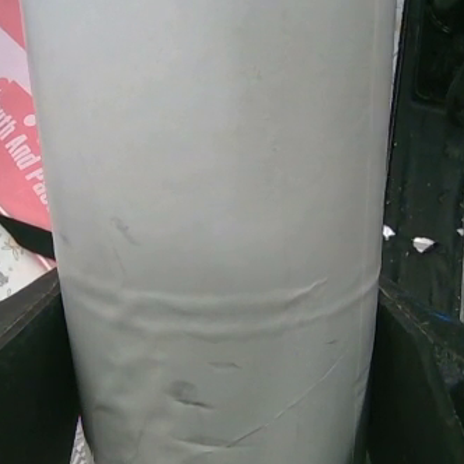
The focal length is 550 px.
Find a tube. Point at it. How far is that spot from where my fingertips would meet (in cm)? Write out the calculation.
Where the fingertips would meet: at (221, 269), depth ≈ 14.9 cm
Tube: at (211, 3), depth ≈ 6.8 cm
Forward = object depth - fingertip depth = 6.8 - 14.9 = -8.1 cm
Right of the fingertips ≈ 0.0 cm
Down from the fingertips ≈ -4.3 cm
Total distance = sqrt(forward^2 + right^2 + down^2) = sqrt((-8.1)^2 + 0.0^2 + (-4.3)^2) = 9.2 cm
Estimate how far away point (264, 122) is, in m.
0.074
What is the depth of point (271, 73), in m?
0.072
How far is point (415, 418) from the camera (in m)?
0.096
